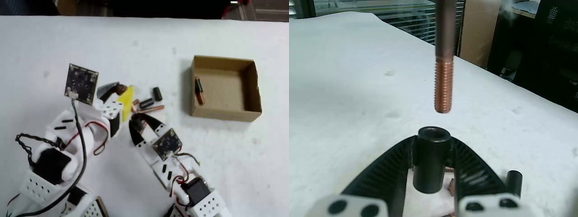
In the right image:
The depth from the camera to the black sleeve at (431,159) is 12.2 cm.
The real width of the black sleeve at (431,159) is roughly 2.0 cm.
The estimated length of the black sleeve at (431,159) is 4.3 cm.
